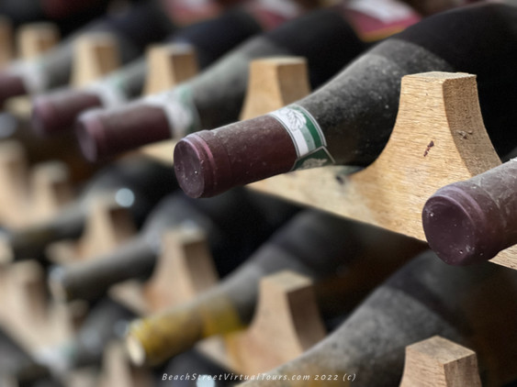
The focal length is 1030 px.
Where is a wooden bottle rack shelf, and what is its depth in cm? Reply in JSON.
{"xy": [407, 160], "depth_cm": 41.3}
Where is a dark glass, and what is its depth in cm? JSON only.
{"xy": [220, 85], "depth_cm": 54.0}
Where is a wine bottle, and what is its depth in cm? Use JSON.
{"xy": [240, 287], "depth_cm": 56.0}
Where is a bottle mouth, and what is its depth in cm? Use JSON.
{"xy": [459, 227], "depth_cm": 35.8}
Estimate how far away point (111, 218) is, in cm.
69.2
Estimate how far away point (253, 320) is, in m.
0.547
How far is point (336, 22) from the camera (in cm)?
56.6
